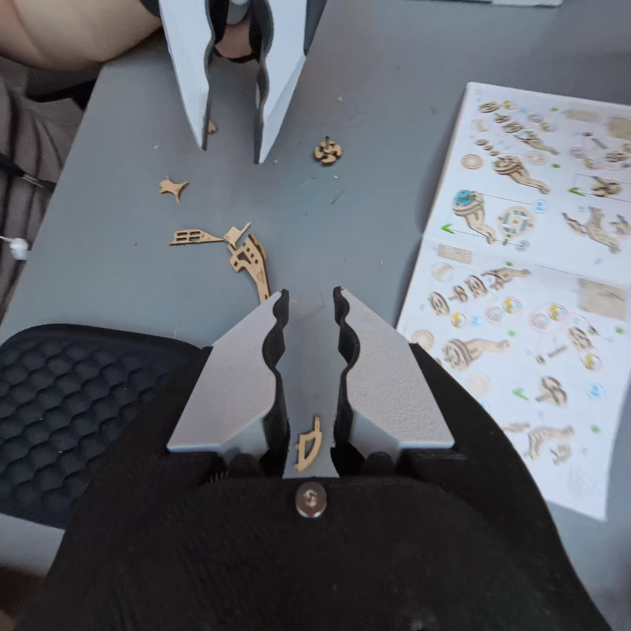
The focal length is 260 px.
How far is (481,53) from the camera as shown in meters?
0.236

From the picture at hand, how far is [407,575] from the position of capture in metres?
0.041

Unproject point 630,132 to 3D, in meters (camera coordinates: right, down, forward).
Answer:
(0.237, -0.137, 0.199)

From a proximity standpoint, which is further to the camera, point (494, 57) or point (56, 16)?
point (56, 16)

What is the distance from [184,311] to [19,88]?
615 mm

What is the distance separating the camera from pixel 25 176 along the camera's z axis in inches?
9.71

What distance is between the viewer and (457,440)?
64 mm

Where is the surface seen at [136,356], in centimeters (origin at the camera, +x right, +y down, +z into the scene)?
(-12.4, 2.8, 18.4)

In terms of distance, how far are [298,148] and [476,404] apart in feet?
0.800

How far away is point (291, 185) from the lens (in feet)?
0.743

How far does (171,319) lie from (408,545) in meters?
0.212

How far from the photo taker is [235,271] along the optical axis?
0.698 ft

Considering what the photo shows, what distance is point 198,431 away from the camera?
2.62 inches

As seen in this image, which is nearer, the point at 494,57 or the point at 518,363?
the point at 518,363

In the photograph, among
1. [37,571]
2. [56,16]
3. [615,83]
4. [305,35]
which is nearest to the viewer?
[305,35]

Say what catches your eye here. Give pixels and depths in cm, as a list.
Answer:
- open instruction booklet [529,273]: 18.4 cm

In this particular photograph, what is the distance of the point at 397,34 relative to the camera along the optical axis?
0.252 m

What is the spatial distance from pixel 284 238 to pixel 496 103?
207 millimetres
